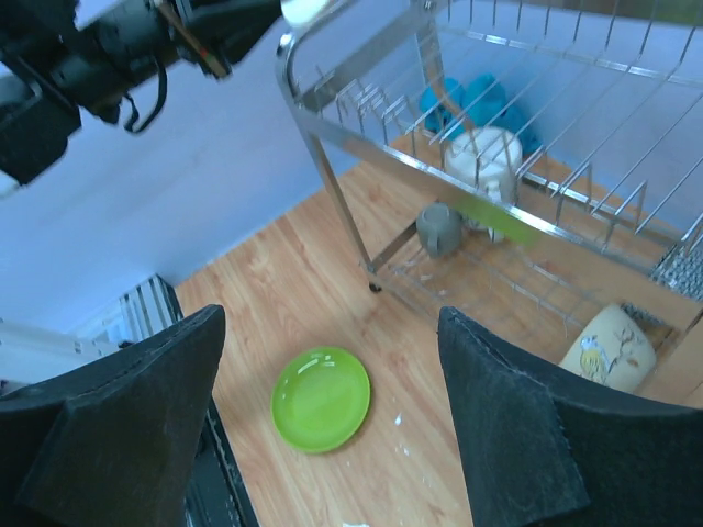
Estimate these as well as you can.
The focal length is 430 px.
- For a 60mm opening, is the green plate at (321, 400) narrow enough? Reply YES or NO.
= NO.
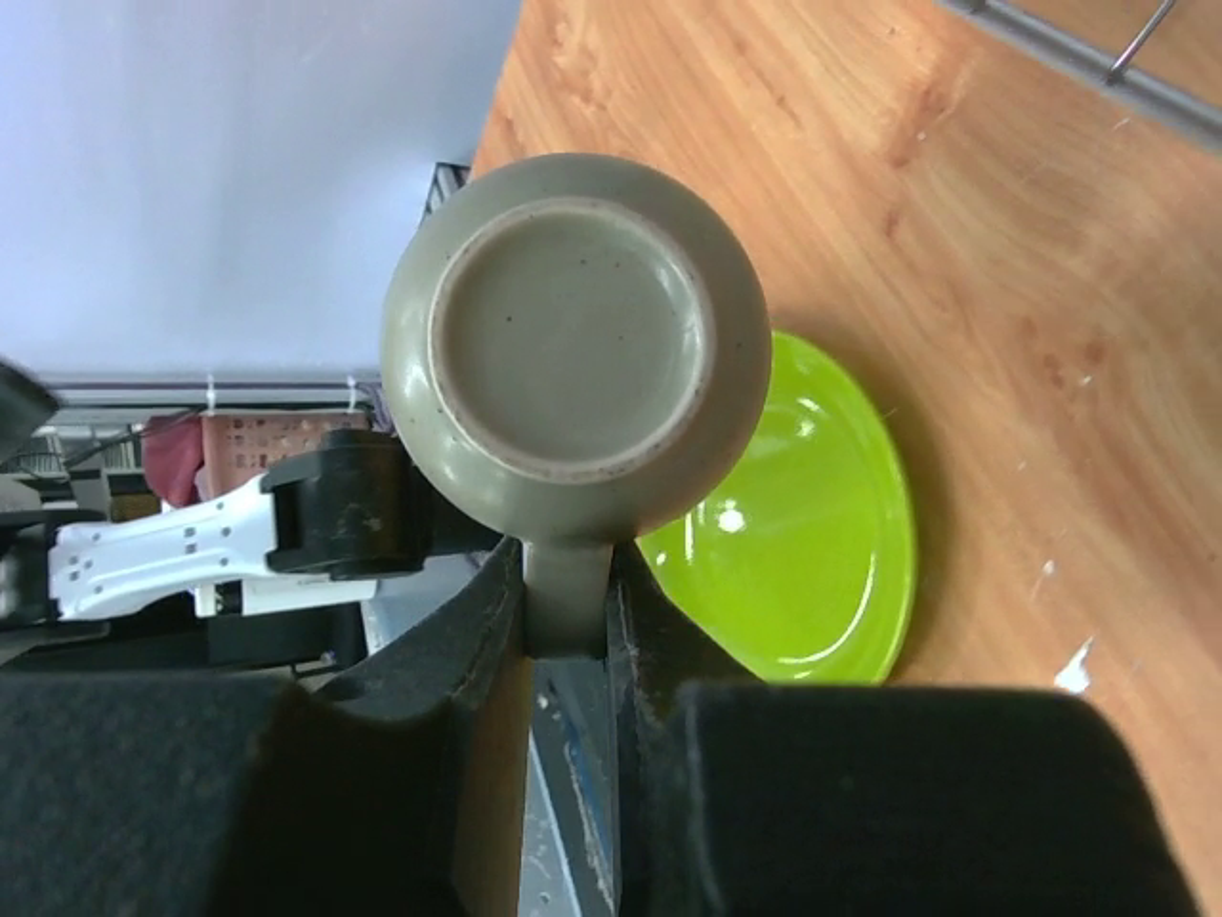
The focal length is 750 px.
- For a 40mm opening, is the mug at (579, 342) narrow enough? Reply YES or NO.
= NO.
